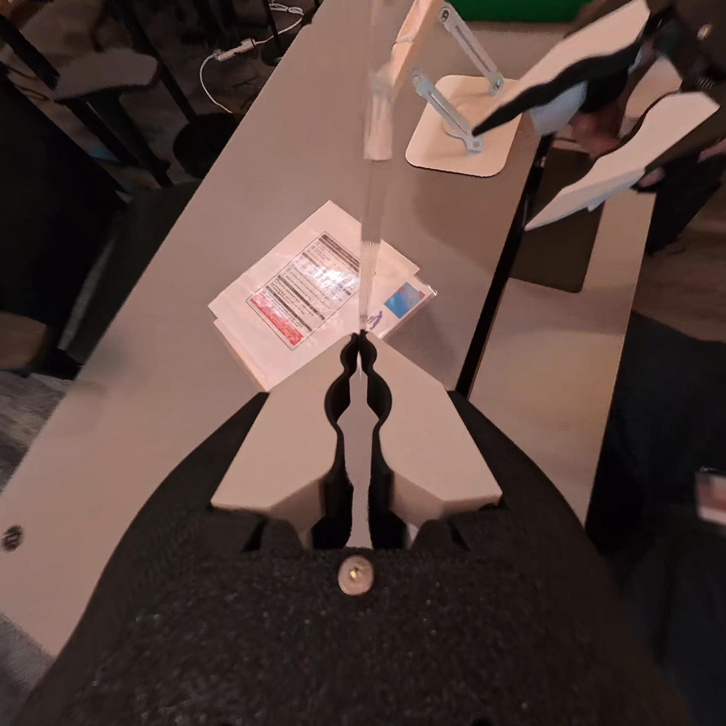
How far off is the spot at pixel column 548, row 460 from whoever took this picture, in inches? 14.4 in
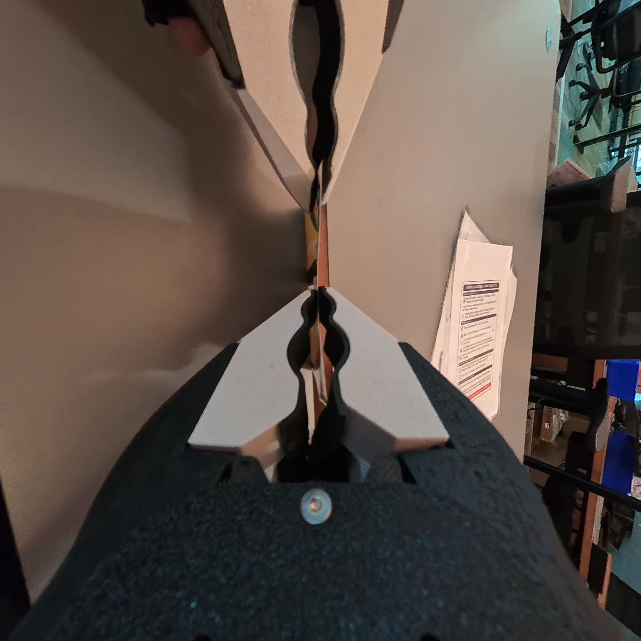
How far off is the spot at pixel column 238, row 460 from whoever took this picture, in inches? 2.4 in
